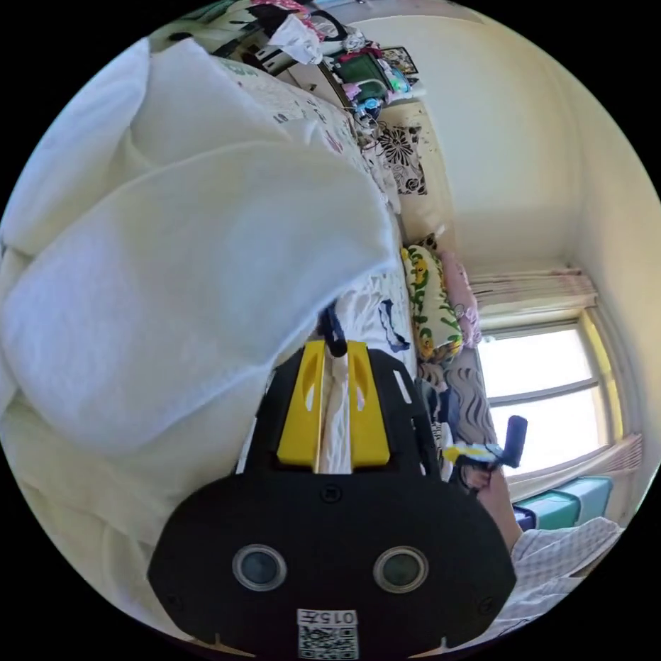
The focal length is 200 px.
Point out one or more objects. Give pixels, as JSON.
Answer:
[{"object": "white shirt", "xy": [193, 274]}, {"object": "window", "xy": [554, 394]}]

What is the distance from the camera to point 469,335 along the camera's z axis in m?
1.84

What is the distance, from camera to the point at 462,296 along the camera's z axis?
1827mm

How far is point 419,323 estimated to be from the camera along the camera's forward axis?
1.89 metres

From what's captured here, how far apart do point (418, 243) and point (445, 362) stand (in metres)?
1.72

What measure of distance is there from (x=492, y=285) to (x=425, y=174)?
1.88 m

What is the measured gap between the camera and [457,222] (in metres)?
2.36

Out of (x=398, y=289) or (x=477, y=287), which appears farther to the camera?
(x=477, y=287)

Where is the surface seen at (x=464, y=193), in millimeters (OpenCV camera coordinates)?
(1873, -1967, 2013)

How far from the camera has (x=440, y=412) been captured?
4.229 ft

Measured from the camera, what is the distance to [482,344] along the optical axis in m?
2.41

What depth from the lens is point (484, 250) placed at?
8.317 feet

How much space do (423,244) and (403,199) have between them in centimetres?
69.4

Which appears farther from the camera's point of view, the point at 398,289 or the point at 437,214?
the point at 437,214

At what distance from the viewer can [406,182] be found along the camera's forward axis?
5.961 feet

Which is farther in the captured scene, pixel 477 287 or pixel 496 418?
pixel 477 287

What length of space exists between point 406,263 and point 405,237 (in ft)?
3.26

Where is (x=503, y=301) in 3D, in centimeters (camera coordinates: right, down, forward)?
(245.7, -43.4, 216.3)
